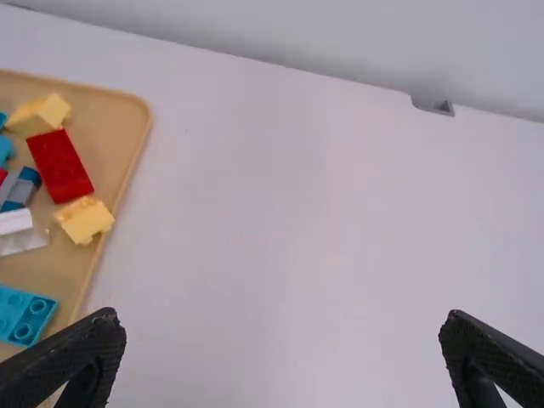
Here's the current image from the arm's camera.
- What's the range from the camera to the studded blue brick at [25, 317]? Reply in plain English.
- That's 218 millimetres.
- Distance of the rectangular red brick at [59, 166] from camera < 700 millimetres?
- Yep.
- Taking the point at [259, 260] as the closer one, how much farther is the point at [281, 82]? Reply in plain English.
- The point at [281, 82] sits 141 millimetres further back.
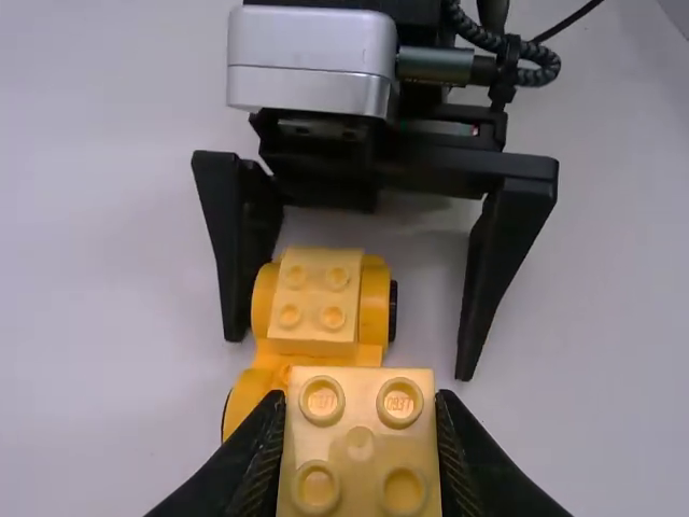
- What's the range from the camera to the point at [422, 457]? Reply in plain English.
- That's 86 millimetres.
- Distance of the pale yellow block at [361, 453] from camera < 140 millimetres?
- Yep.
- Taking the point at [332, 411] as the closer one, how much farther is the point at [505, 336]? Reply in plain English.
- The point at [505, 336] sits 98 millimetres further back.
